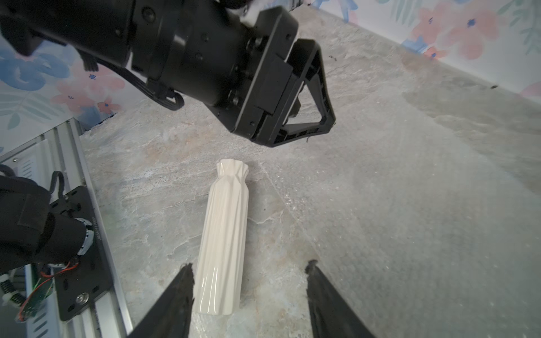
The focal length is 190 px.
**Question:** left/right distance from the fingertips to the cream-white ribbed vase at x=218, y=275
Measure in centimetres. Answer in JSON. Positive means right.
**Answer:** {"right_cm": -5.1}

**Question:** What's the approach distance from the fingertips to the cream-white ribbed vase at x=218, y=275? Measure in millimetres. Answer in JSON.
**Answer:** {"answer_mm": 90}

